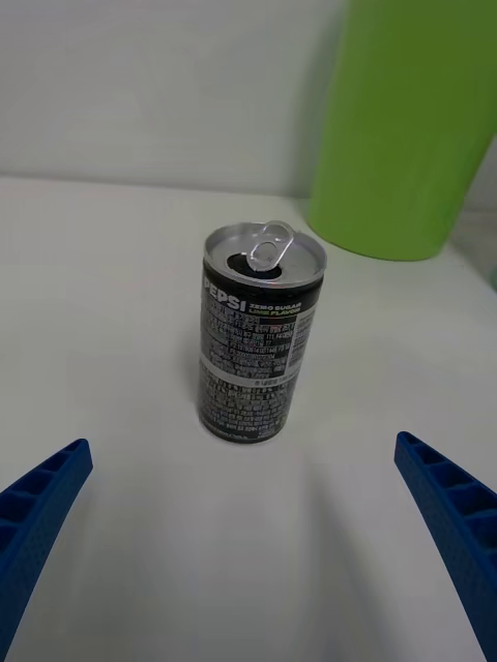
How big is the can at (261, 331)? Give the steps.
Real size ≈ 11.1 cm
Endpoints: (257, 441), (266, 223)
Apparent size = sqrt((266 - 257)^2 + (441 - 223)^2) = 218 px
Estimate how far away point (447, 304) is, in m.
0.353
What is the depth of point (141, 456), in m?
0.203
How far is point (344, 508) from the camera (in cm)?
19.1
